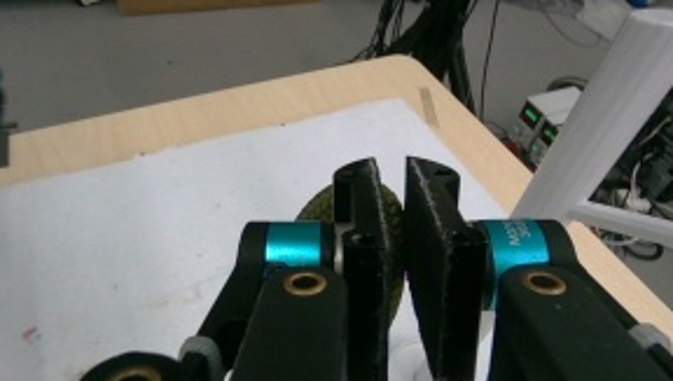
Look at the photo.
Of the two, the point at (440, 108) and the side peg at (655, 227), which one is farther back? point at (440, 108)
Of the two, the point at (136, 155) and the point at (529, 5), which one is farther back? point at (529, 5)
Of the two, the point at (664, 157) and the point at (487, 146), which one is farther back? point at (664, 157)
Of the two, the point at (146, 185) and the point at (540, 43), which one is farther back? point at (540, 43)
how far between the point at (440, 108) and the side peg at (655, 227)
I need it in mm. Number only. 408
